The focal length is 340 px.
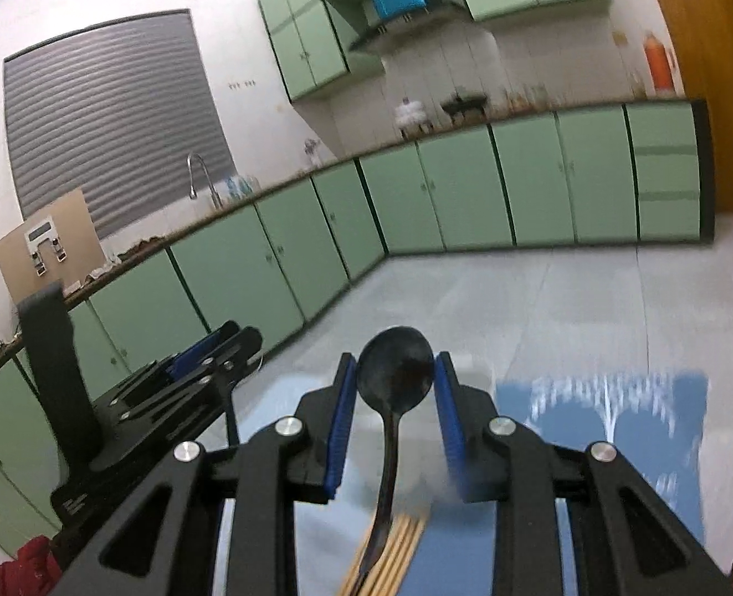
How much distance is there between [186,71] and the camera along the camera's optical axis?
1.648 m

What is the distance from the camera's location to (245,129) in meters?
2.062

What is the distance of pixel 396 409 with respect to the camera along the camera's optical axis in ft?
0.410

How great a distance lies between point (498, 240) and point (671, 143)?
116.1 centimetres

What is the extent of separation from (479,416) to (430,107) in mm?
2507

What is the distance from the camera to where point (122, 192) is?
149.8 cm

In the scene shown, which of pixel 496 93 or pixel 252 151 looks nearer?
pixel 496 93

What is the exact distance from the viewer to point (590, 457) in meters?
0.062

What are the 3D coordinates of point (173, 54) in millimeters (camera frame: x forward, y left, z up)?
(1541, 1337, 1567)

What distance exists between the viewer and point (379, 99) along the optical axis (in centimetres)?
232.1

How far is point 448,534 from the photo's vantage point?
24.7cm

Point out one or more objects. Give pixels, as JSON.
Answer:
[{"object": "grey window blind", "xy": [112, 123]}]

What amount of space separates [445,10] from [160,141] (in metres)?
1.837

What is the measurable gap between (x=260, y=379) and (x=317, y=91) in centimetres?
203.5

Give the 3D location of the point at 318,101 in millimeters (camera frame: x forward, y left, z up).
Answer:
(2517, 435, 1653)

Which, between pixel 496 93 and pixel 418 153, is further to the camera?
pixel 418 153

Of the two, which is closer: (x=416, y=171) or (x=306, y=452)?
(x=306, y=452)

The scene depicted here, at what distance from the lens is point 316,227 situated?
190.1cm
